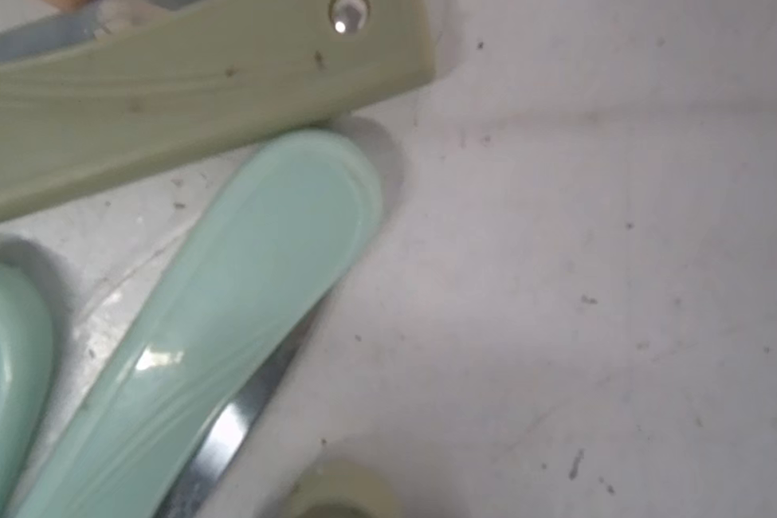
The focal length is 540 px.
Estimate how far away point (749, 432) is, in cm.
9.0
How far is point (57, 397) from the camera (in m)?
0.091
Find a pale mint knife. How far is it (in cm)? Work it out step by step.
Position in the image: (281, 233)
Endpoints: (115, 350), (214, 419)
Span in pixels = √((214 - 115)² + (419 - 350)²) = 121 px
True span ≈ 1.8 cm
Depth = focal length × true span / span in pixels = 540 × 1.8 / 121 = 8.0 cm
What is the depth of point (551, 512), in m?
0.092
